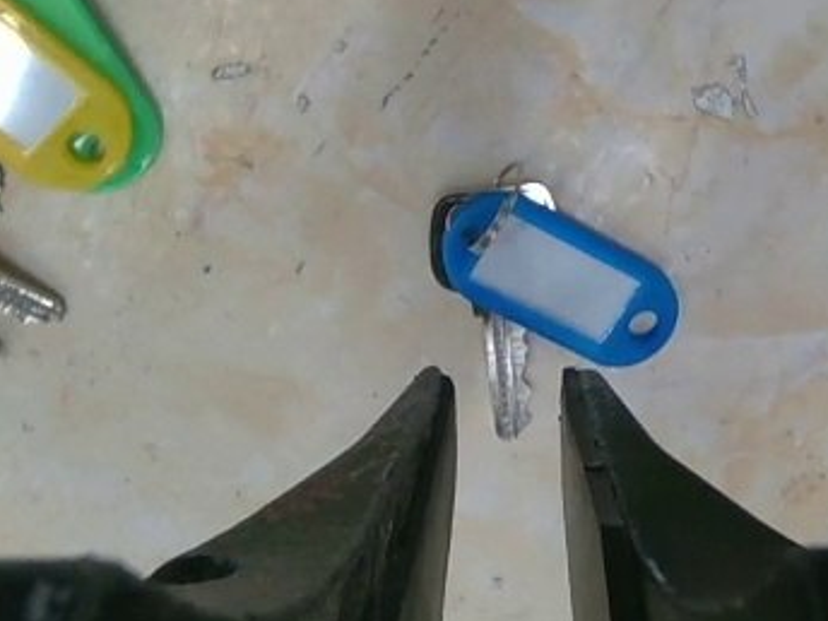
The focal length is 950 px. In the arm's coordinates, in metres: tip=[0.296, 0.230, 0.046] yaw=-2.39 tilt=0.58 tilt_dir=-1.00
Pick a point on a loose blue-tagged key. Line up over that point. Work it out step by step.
Loose blue-tagged key: pixel (557, 275)
Spot straight below the gripper: (495, 316)
Gap right in the picture ~ 0.012 m
Gap up in the picture ~ 0.007 m
Picture right, in the arm's axes = (cos(yaw), sin(yaw)) = (cos(-2.39), sin(-2.39)) = (-0.731, -0.683)
Picture up, in the arm's axes = (-sin(yaw), cos(yaw)) = (0.683, -0.731)
Move = gap right * picture right + gap up * picture up = 0.012 * (-0.731, -0.683) + 0.007 * (0.683, -0.731) = (-0.004, -0.013) m
New position = tip + move = (0.296, 0.230) + (-0.004, -0.013) = (0.292, 0.217) m
Length of the move = sqrt((-0.004)**2 + (-0.013)**2) = 0.014 m
Lined up to begin with (within 0.02 m)? 0.014 < 0.02, so yes
